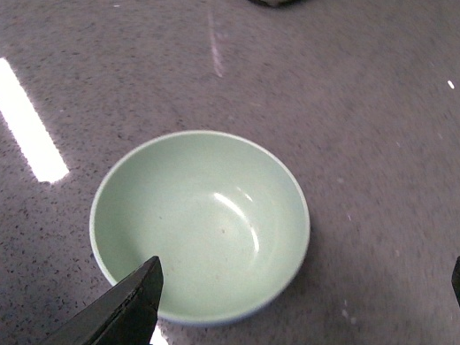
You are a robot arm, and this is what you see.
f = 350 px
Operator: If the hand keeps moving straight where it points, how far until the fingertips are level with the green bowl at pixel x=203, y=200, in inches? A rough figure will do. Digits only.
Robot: 6
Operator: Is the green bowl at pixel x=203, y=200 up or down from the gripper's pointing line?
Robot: down
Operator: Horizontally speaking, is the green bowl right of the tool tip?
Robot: No
